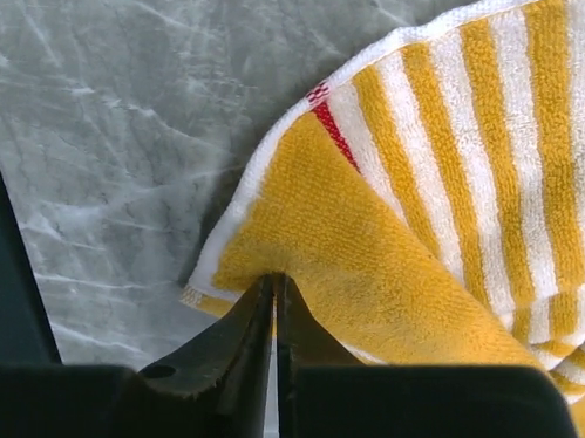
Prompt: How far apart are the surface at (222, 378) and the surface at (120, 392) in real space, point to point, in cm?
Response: Close to 3.7 cm.

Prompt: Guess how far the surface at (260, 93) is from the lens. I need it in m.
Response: 0.128 m from the camera.

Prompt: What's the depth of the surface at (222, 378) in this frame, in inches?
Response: Roughly 2.8 in from the viewpoint.

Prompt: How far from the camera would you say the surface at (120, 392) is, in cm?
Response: I'd estimate 3.6 cm.

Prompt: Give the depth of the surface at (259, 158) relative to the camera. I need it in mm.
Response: It's about 119 mm away.

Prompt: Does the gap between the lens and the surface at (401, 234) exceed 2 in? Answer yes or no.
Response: Yes.

